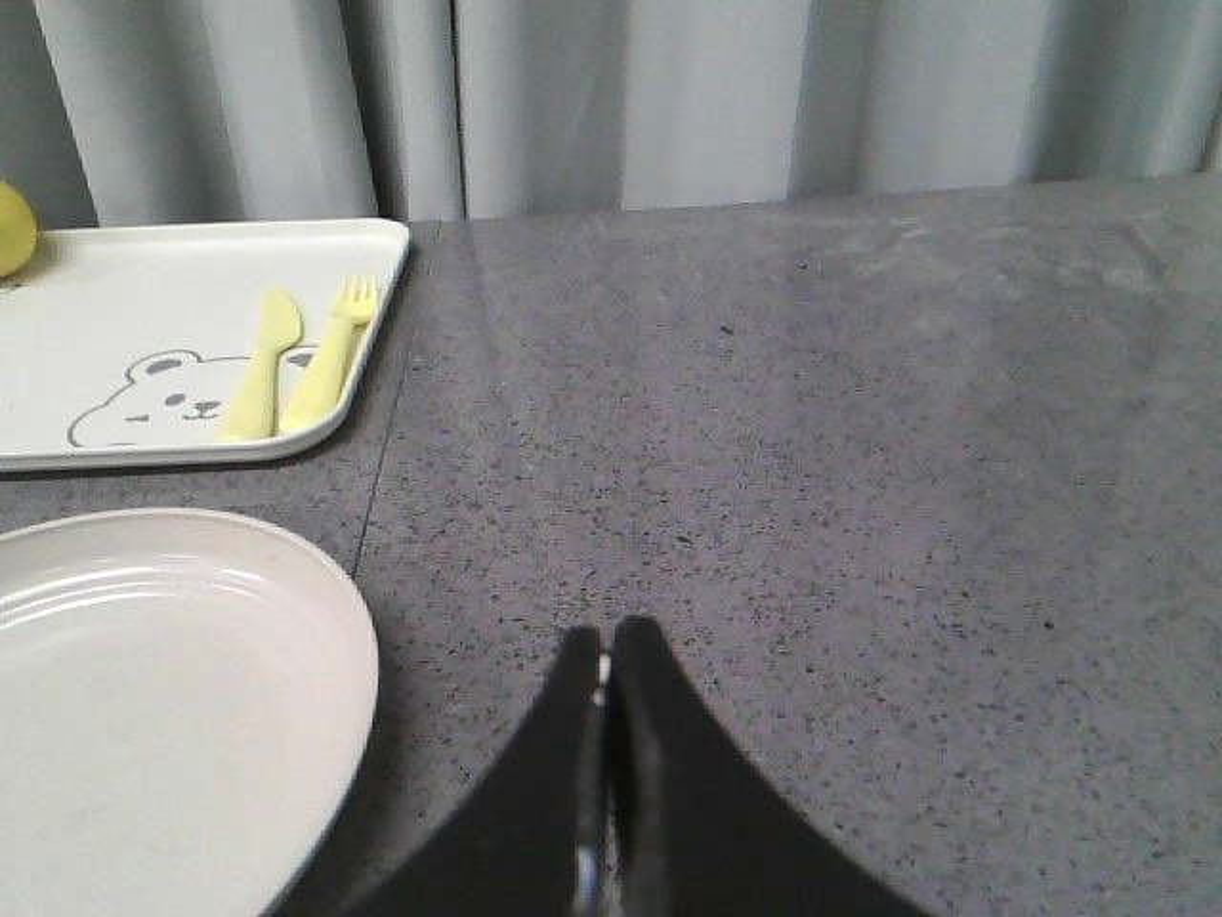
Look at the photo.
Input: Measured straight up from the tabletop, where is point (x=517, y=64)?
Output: 10.0 cm
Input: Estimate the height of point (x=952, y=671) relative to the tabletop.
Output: 0.0 cm
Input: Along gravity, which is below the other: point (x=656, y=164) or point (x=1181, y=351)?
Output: Point (x=1181, y=351)
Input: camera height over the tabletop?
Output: 23.3 cm
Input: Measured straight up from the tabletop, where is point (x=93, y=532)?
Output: 2.2 cm
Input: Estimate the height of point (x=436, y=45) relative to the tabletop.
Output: 11.4 cm
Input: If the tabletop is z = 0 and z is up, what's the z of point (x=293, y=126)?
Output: 6.7 cm
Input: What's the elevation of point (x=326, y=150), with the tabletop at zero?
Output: 5.1 cm
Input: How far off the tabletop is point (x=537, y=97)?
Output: 7.7 cm
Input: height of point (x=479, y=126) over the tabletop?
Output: 6.3 cm
